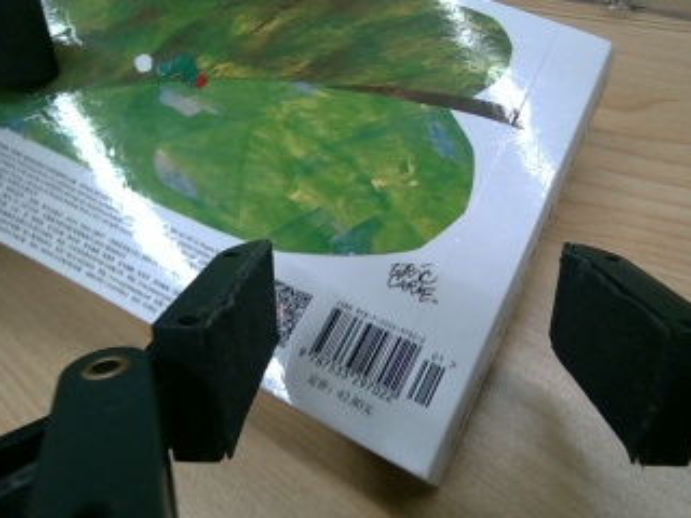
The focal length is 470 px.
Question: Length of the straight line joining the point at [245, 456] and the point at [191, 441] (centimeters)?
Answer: Looks like 5.4 cm.

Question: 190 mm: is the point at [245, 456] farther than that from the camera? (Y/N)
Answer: N

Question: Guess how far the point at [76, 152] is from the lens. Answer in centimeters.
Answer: Approximately 13.4 cm.

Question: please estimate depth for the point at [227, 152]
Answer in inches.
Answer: 5.1 in, roughly.

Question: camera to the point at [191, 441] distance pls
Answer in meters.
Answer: Around 0.070 m.

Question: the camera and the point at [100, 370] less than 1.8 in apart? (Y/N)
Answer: N

